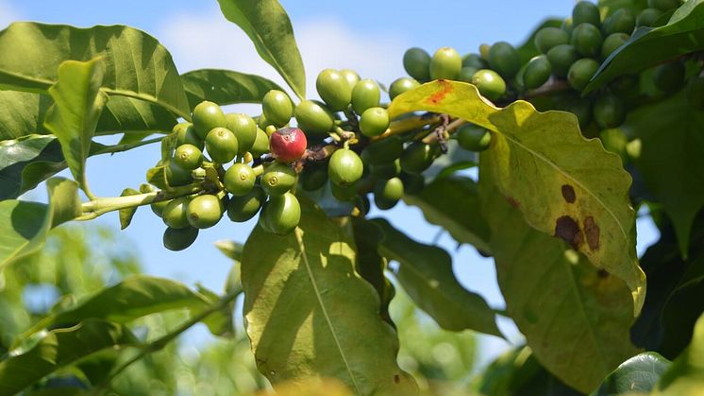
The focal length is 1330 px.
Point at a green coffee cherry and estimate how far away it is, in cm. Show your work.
Pixel: (281, 214)
Edge pixels: (264, 229), (297, 199)
Size in pixels = sqrt((297 - 264)**2 + (229 - 199)**2) = 45 px
Physical size ~ 1.5 cm
Depth = focal length * physical size / size in pixels = 1330 * 1.5 / 45 = 44.3 cm
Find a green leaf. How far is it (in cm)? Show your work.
Pixel: (549, 175)
Edge pixels: (440, 80), (644, 275)
Size in pixels = sqrt((644 - 440)**2 + (275 - 80)**2) = 282 px
Physical size ~ 9.8 cm
Depth = focal length * physical size / size in pixels = 1330 * 9.8 / 282 = 46.2 cm
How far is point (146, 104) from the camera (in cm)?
48.5
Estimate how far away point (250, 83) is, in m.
0.51
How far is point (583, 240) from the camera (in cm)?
46.2
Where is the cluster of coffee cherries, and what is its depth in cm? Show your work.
Pixel: (226, 174)
Edge pixels: (153, 204), (304, 147)
Size in pixels = sqrt((304 - 153)**2 + (204 - 147)**2) = 161 px
Physical size ~ 5.5 cm
Depth = focal length * physical size / size in pixels = 1330 * 5.5 / 161 = 45.4 cm
